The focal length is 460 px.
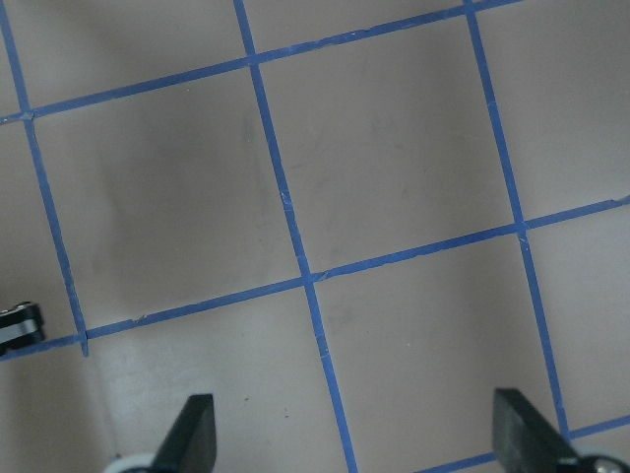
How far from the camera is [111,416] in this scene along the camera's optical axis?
490 millimetres

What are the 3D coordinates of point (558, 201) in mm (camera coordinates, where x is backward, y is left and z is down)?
(-496, -262, -38)

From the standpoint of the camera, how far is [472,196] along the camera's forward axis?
0.49 meters

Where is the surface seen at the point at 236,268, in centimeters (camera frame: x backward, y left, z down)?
(-48.8, 8.6, 3.4)

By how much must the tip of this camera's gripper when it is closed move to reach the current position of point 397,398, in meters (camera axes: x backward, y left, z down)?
(-0.339, -0.076, 0.119)

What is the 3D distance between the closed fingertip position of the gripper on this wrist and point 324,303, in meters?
0.33

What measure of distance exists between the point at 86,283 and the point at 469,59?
1.543 ft

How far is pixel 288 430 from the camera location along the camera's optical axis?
0.50m

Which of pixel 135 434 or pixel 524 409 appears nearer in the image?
pixel 524 409

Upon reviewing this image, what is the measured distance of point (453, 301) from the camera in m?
0.50

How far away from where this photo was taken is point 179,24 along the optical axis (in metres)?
0.48

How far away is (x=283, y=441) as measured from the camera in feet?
1.63

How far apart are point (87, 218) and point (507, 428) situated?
463mm

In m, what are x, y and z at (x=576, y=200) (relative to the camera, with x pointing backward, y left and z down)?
(-0.496, -0.282, -0.039)

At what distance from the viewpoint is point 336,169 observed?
19.19 inches

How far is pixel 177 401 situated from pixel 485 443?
1.116ft

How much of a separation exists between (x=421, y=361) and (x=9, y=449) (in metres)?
0.46

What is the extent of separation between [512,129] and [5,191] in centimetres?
54.0

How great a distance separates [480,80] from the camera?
1.602 ft

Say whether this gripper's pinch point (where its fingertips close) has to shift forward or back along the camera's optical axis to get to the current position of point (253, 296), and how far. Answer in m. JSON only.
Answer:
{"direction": "forward", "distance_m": 0.330}

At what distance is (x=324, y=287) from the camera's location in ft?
1.61

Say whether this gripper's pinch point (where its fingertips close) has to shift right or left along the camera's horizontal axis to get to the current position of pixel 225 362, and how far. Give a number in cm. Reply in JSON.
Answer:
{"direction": "left", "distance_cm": 11.0}

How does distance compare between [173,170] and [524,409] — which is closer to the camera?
[524,409]

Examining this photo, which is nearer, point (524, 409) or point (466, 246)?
point (524, 409)

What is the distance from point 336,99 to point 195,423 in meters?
0.41
